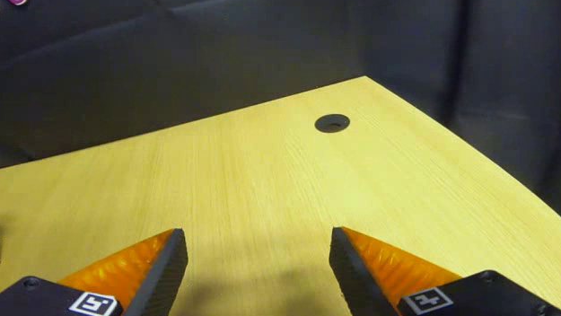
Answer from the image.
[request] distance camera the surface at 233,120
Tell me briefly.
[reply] The surface at 233,120 lies at roughly 49.6 cm from the camera.
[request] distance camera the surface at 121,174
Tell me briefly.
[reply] The surface at 121,174 lies at roughly 40.7 cm from the camera.
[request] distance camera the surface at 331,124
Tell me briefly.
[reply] The surface at 331,124 lies at roughly 42.8 cm from the camera.
